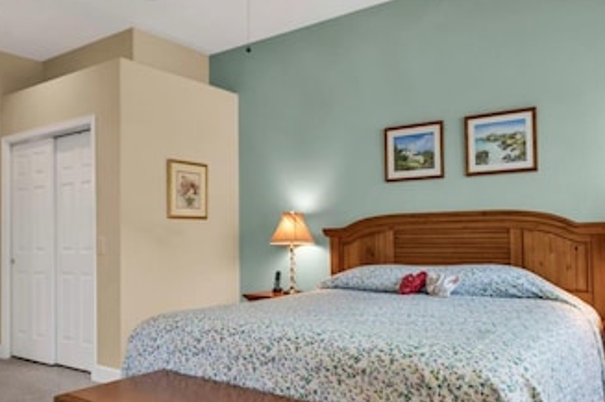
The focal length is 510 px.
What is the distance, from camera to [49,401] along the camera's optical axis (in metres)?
3.64

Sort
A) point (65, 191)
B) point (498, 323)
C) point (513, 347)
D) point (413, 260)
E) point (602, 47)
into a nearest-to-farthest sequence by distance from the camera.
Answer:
point (513, 347)
point (498, 323)
point (602, 47)
point (413, 260)
point (65, 191)

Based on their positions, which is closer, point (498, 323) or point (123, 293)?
point (498, 323)

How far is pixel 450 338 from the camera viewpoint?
5.83 feet

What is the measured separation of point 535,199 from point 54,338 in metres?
4.24

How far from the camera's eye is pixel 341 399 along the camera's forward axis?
1.72 metres

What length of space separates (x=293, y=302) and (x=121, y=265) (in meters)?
1.82

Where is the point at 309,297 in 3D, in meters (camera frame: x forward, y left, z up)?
(3.20, -0.05, -0.61)

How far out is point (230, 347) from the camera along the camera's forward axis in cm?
207

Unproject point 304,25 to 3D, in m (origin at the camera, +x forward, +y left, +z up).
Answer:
(4.70, -0.03, 1.56)

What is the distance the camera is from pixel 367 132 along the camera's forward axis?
168 inches

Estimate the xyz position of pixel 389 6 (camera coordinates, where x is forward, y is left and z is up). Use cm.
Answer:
(420, -71, 155)

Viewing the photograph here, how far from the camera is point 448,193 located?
3.81 m

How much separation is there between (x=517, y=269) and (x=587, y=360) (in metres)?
0.90

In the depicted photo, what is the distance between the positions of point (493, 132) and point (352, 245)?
4.59 ft

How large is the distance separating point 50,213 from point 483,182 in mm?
3818

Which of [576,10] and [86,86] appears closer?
[576,10]

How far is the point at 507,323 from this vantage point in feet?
6.82

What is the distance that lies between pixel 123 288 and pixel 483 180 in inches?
114

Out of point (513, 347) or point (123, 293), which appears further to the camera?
point (123, 293)

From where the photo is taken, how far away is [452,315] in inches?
90.3

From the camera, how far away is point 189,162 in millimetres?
4707

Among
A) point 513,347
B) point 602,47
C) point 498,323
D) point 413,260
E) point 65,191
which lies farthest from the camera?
point 65,191
